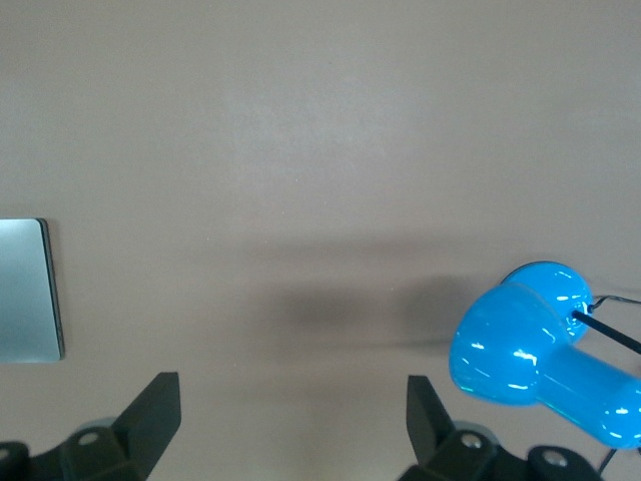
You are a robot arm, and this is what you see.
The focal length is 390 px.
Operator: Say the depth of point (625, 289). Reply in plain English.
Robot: Point (625, 289) sits about 54.8cm away.
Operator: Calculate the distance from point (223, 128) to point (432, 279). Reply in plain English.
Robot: 35.4cm
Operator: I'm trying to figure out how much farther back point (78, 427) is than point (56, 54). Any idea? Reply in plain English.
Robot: 8.7cm, approximately.
